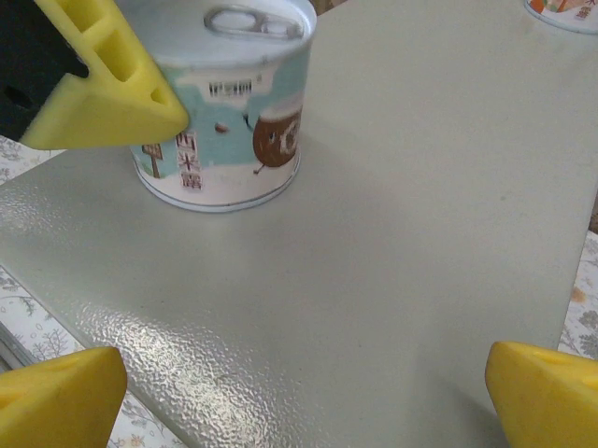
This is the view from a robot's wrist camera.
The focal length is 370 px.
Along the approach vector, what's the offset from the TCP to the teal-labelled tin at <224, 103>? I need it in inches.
~1.9 in
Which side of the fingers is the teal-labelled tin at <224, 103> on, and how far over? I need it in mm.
24 mm left
